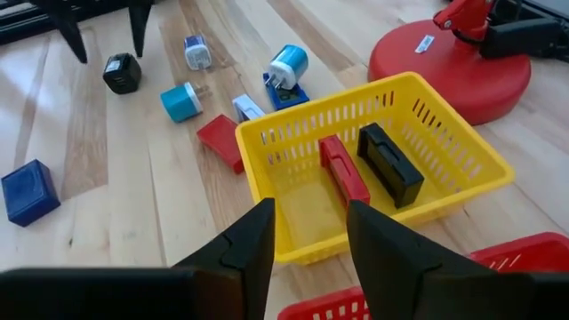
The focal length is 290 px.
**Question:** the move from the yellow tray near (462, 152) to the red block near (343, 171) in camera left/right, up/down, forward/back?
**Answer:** 81 millimeters left, 13 millimeters down, 11 millimeters forward

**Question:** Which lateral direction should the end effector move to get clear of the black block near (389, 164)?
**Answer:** Left

